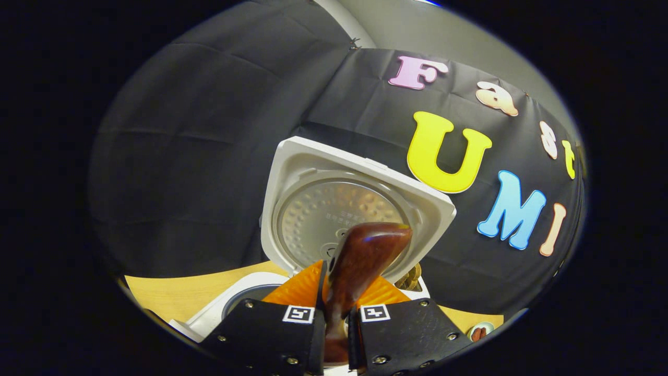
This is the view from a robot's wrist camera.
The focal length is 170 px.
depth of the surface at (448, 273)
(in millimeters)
It's 475 millimeters away.
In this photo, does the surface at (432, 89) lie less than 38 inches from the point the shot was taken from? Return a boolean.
True
